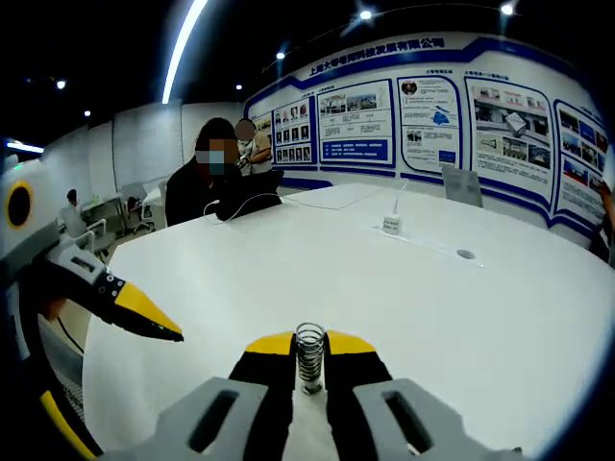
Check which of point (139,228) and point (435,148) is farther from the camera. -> Point (139,228)
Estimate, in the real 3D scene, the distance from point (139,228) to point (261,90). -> ~3.87 metres
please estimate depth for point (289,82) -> ~2.69 metres
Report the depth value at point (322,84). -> ~2.27 metres
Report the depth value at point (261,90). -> ~3.29 metres
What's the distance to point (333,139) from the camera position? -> ~2.51 metres
